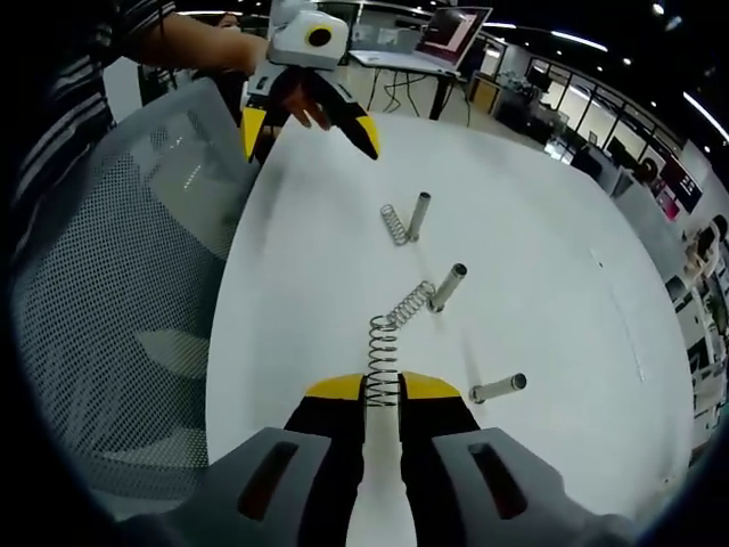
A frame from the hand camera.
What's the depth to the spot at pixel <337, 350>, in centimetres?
17.8 centimetres.
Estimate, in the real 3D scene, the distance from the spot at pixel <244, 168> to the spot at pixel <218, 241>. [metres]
0.123 metres.
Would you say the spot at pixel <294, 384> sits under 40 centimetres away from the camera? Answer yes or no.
Yes.
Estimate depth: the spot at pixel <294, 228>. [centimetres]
24.6 centimetres.
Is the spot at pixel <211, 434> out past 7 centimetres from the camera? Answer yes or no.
Yes.
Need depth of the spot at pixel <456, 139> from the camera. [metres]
0.486 metres.
